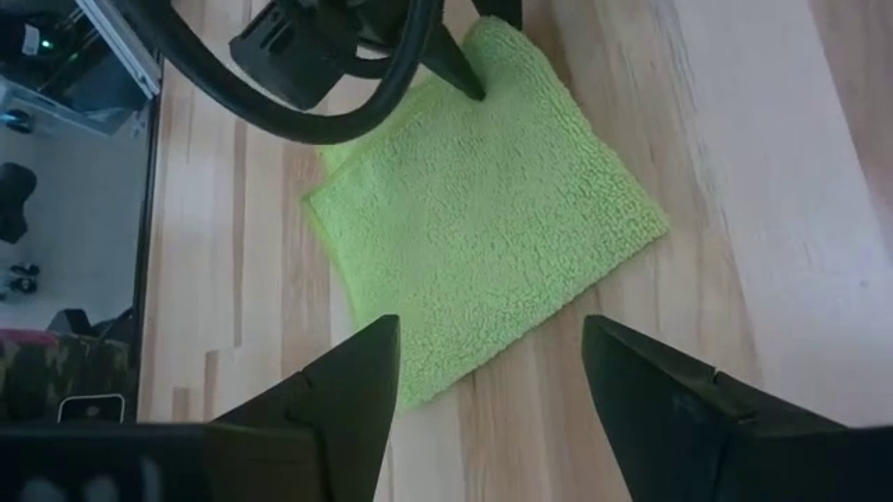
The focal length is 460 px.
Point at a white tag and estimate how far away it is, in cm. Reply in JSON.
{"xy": [32, 34], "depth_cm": 54.9}
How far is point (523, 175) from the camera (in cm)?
22.7
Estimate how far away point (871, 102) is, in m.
0.16
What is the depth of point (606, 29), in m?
0.22
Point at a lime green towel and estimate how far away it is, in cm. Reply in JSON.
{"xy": [482, 209], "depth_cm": 23.7}
